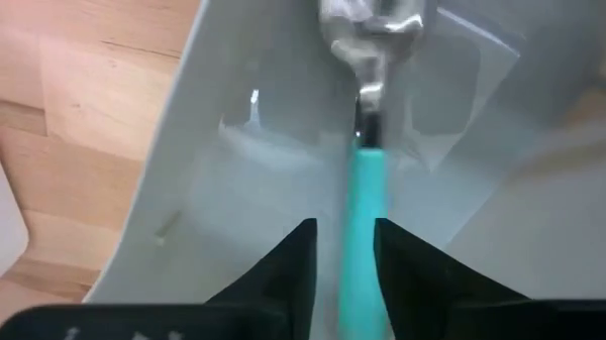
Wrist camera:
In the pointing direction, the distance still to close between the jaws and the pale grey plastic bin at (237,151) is 0.044 meters.
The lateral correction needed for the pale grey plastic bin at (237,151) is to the left.
